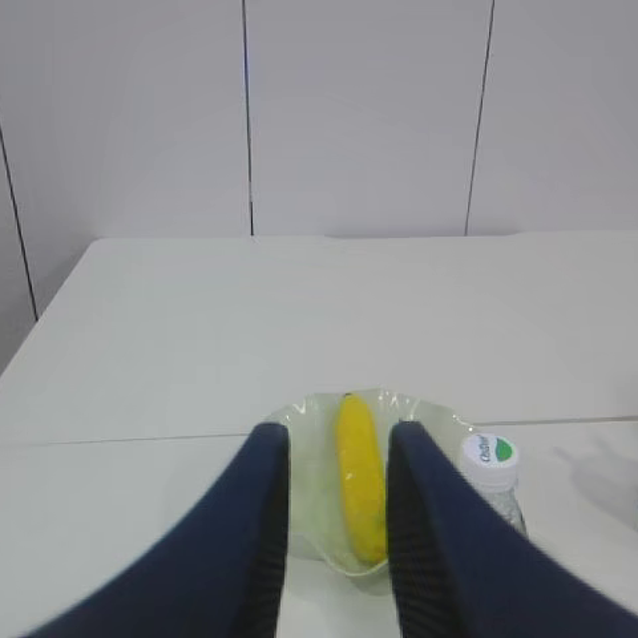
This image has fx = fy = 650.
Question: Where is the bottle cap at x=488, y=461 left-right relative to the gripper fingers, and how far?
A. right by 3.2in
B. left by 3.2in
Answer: A.

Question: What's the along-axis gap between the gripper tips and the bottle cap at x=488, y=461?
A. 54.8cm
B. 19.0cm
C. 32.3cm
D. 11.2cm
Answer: B.

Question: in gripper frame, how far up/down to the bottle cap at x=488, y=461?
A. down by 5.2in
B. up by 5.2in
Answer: A.

